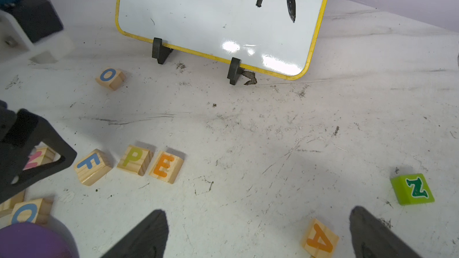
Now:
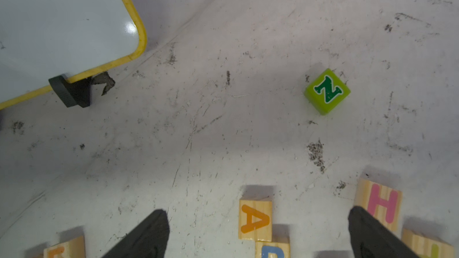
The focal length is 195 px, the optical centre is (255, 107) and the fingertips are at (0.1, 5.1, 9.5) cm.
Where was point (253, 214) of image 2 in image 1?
[321, 236]
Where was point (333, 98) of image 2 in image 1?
[419, 196]
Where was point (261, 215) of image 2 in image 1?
[327, 242]
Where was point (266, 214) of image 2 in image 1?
[331, 244]
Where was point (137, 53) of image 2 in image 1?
[293, 78]
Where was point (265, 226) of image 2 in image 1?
[327, 252]
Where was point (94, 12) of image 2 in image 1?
[288, 43]
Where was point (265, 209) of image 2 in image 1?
[331, 239]
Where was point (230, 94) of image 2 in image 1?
[333, 142]
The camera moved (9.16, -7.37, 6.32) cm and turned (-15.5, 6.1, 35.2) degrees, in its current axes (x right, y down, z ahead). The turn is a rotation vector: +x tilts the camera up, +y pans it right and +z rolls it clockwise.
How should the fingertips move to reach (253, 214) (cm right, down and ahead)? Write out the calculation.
In image 1: (321, 236)
Lens distortion: small
Without the rotation = (321, 236) rotated by (15.5, -6.1, -35.2) degrees = (333, 124)
Shift in y = 124 − 214 = -90 px
Pixels from centre = 124 − 107 = 17 px
Depth = (focal length × move down − pixels from centre × move ahead) ÷ shift = (195 × (-7.37) − 17 × 6.32) ÷ (-90) = (-1437.15 − 107.44) ÷ (-90) = -1544.59 ÷ (-90) = 17.2 cm
Right of the camera ≈ -0.2 cm
Down from the camera ≈ 8.8 cm
Offset = (right, down, depth) − fingertips = (-0.2, 8.8, 17.2) − (0.1, 5.1, 9.5) = (-0.3, 3.7, 7.7) cm
Between the fingers? no
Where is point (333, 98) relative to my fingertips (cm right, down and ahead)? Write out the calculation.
In image 1: (419, 196)
Lens distortion: small
Without the rotation = (419, 196) rotated by (15.5, -6.1, -35.2) degrees = (389, 45)
Shift in x = 389 − 333 = 56 px
Pixels from centre = 389 − 255 = 134 px
Depth = (focal length × move right − pixels from centre × move ahead) ÷ shift = (195 × 9.16 − 134 × 6.32) ÷ 56 = (1786.2 − 846.88) ÷ 56 = 939.32 ÷ 56 = 16.8 cm
Right of the camera = (x − centre x) × depth ÷ focal length = (333 − 255) × 16.8 ÷ 195 = 6.7 cm
Down from the camera = (y − centre y) × depth ÷ focal length = (98 − 107) × 16.8 ÷ 195 = -0.8 cm
Offset = (right, down, depth) − fingertips = (6.7, -0.8, 16.8) − (0.1, 5.1, 9.5) = (6.6, -5.9, 7.3) cm
Between the fingers? no
